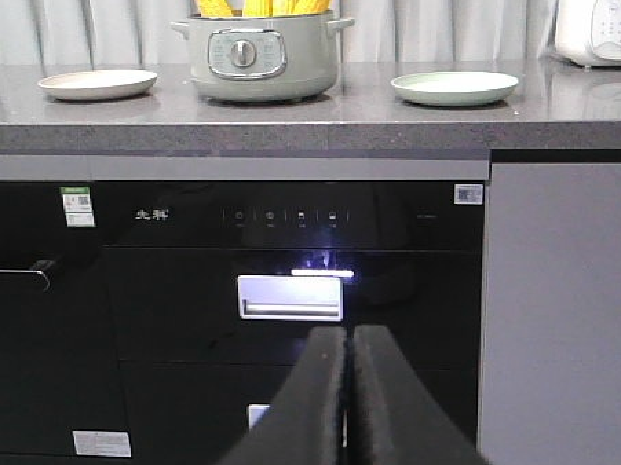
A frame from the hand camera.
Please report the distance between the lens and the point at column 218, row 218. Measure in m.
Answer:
~1.038 m
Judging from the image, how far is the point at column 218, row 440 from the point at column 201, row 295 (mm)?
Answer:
~279 mm
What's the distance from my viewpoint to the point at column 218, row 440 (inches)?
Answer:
~47.2 in
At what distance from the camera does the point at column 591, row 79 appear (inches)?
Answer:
~46.4 in
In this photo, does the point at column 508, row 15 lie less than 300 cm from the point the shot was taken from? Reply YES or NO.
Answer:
YES
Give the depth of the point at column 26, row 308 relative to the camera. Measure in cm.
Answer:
~114.8 cm
